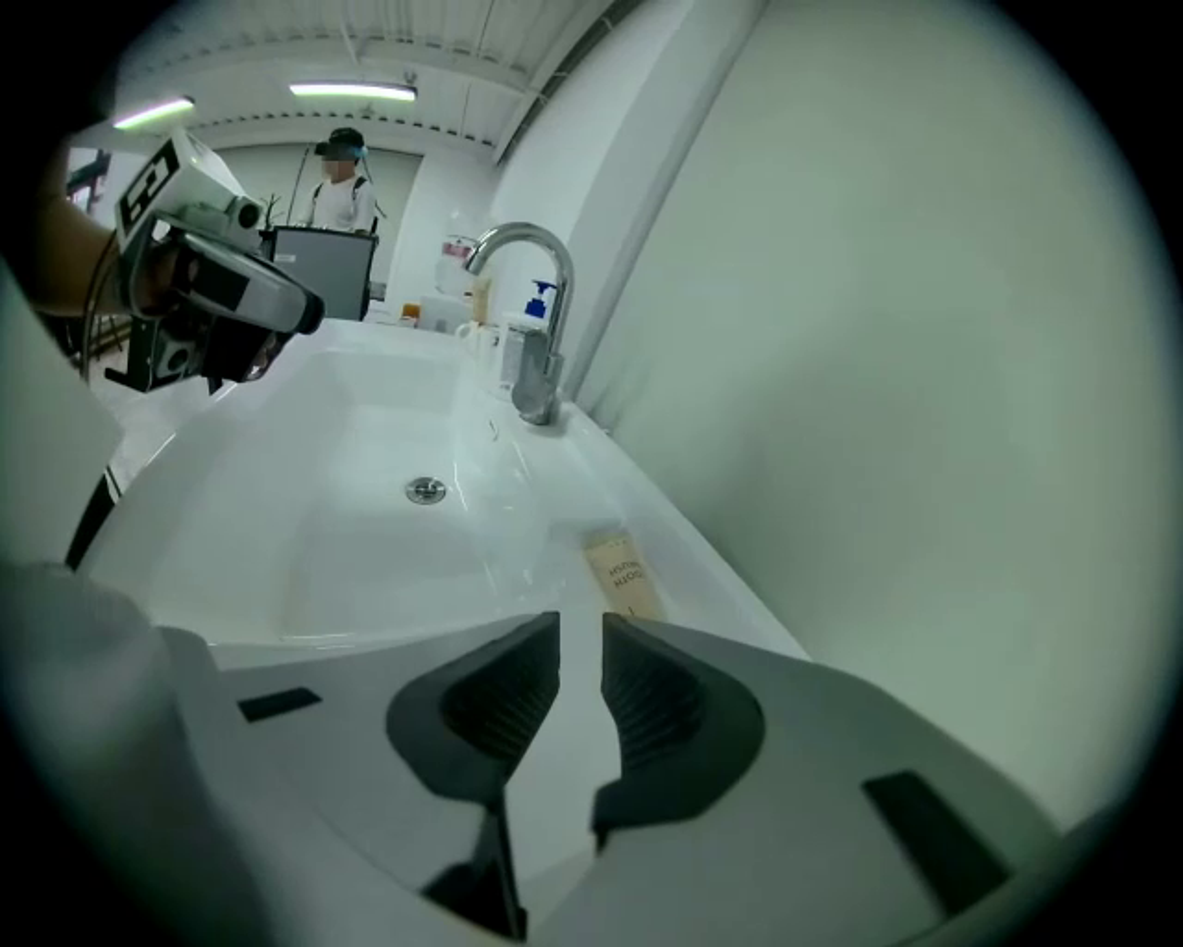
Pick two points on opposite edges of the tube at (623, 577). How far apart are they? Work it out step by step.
Physical size ~ 4.2 cm
Endpoints: (602, 589), (645, 567)
Size in pixels = sqrt((645 - 602)**2 + (589 - 567)**2) = 48 px
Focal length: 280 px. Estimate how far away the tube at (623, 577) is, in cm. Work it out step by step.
Depth = focal length * physical size / size in pixels = 280 * 4.2 / 48 = 24.5 cm
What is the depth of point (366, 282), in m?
0.75
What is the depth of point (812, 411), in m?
0.28
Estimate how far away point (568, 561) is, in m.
0.25
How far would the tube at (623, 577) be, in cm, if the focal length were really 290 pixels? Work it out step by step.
Depth = focal length * physical size / size in pixels = 290 * 4.2 / 48 = 25.4 cm
